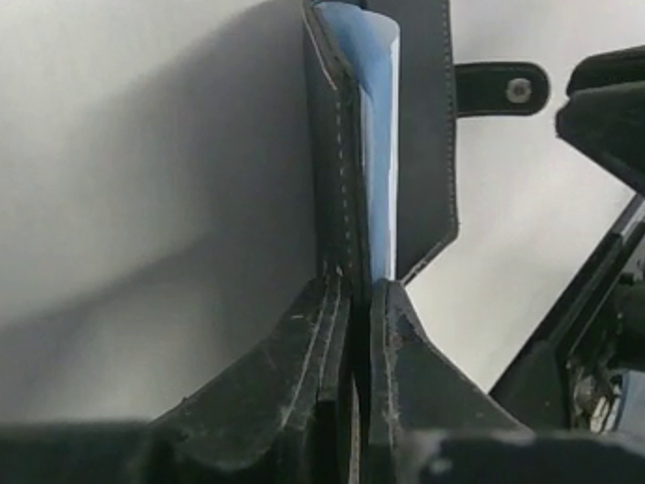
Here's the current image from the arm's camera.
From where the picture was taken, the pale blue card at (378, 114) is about 137 mm away.
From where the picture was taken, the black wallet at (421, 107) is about 239 mm away.
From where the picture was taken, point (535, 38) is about 347 mm away.
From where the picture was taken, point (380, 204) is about 137 mm away.
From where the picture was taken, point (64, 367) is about 166 mm away.
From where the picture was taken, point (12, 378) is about 156 mm away.
